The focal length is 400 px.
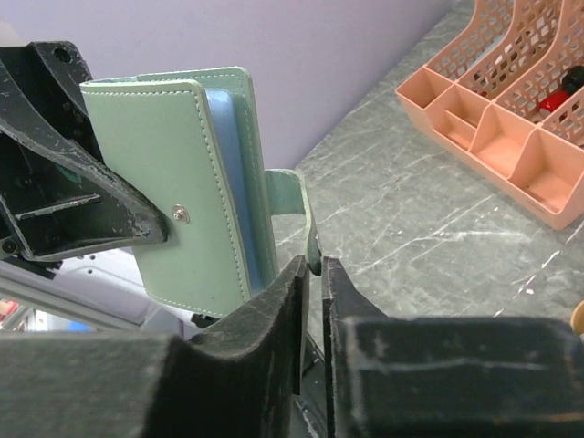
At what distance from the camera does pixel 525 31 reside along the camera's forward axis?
57.7 centimetres

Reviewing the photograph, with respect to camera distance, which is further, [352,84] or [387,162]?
[352,84]

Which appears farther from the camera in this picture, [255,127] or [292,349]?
[255,127]

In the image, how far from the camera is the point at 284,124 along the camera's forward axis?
2.635 feet

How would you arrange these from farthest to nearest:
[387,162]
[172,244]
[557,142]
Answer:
[387,162] > [557,142] > [172,244]

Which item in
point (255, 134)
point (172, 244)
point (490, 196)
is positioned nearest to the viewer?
point (255, 134)

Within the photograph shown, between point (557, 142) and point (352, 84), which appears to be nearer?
point (557, 142)

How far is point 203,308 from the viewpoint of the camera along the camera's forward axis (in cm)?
18.9

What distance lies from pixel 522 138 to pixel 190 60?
20.80 inches

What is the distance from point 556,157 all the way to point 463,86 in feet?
0.614

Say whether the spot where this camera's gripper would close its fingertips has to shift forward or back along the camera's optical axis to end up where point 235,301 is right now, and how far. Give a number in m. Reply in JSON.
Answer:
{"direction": "forward", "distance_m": 0.026}

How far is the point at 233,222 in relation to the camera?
6.11 inches

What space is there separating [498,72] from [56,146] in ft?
2.092

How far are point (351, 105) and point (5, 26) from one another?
0.707 m

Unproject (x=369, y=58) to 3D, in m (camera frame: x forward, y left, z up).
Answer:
(0.814, -0.162, 0.335)

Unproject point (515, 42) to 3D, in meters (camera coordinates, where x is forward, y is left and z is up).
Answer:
(0.577, -0.345, 0.274)

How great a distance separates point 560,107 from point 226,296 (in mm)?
486

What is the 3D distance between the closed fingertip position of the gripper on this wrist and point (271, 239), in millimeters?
29

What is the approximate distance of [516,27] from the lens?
569 mm

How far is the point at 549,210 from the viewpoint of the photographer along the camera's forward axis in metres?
0.449

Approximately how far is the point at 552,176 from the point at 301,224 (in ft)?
1.370

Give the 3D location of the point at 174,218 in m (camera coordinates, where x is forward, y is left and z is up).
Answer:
(0.170, 0.048, 0.000)

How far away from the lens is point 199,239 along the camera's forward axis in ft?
0.553

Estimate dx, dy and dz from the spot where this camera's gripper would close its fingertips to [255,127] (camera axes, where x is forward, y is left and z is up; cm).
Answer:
(0.7, 2.3, 5.4)

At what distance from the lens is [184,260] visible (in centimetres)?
18.0

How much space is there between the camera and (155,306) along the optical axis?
34.15 inches

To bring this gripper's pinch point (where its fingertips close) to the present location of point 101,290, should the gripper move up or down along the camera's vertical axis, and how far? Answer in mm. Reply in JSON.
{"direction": "down", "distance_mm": 121}
